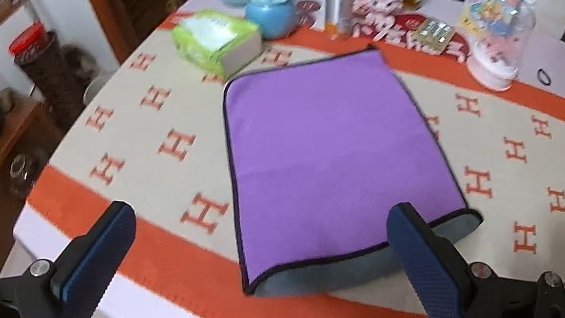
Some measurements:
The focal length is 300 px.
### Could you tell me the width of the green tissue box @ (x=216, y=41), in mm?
145 mm

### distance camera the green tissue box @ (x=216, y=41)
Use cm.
46.9 cm

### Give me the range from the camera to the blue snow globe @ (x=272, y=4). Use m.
0.514 m

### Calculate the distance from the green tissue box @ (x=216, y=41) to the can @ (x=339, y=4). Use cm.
22.7 cm

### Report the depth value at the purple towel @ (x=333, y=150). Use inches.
15.2 in

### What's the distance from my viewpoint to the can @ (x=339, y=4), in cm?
49.3 cm

